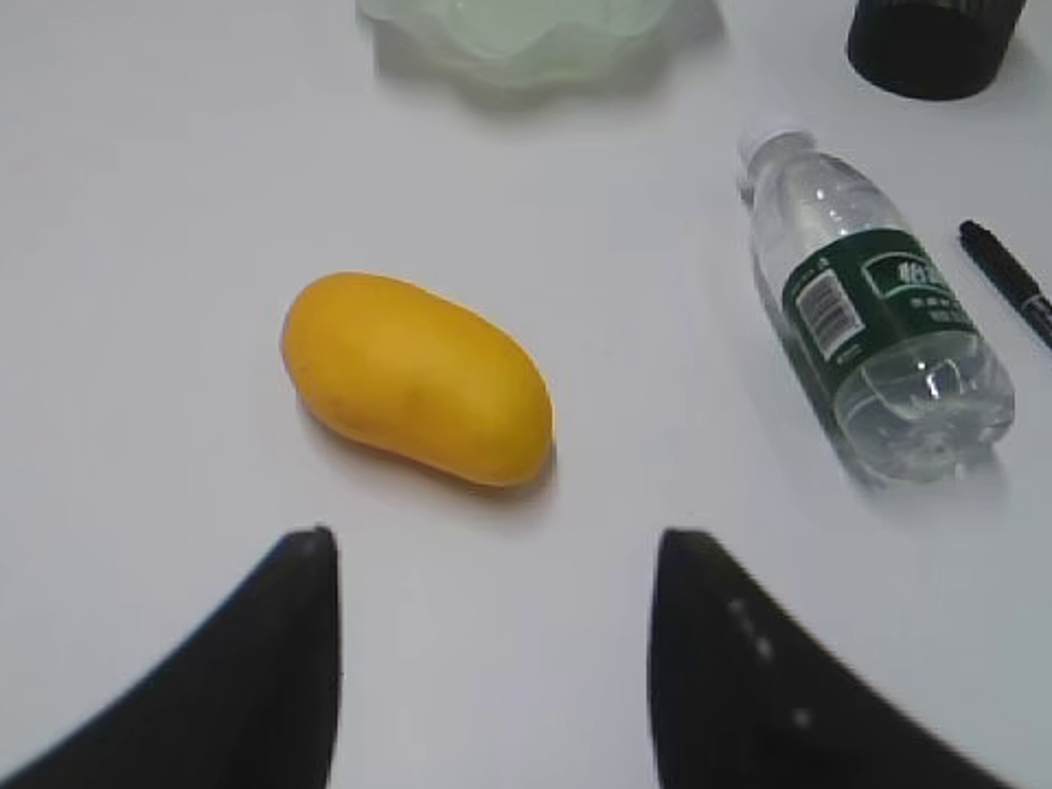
Prompt: Width of the mango greater than 9.5 centimeters?
Response: No.

Prompt: How much is the distance from the bottle @ [919, 391] to the mango @ [397, 369]? Roughly is fine.
Response: 18 centimeters.

Prompt: Determine the length of the mango. Roughly is fine.
Response: 11 centimeters.

Prompt: What's the depth of the mango in this frame? Roughly is fine.
Response: 39 centimeters.

Prompt: Which sits in front relative to the camera, the pen or the bottle?
Response: The bottle.

